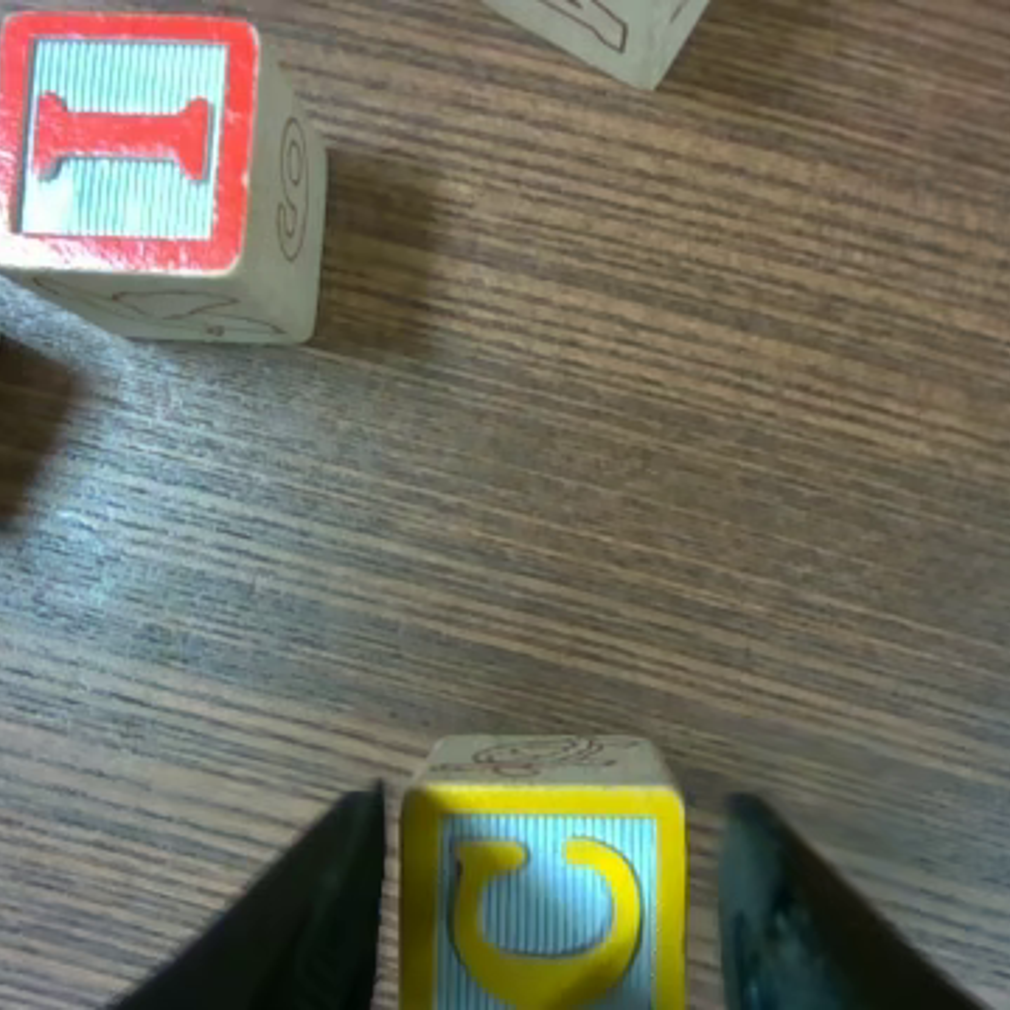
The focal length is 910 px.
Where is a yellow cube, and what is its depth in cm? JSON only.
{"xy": [545, 815], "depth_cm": 9.0}
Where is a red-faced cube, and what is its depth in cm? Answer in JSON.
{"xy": [152, 220], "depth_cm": 9.8}
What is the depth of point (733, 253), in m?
0.129
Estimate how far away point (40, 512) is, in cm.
12.7
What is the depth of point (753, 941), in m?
0.078
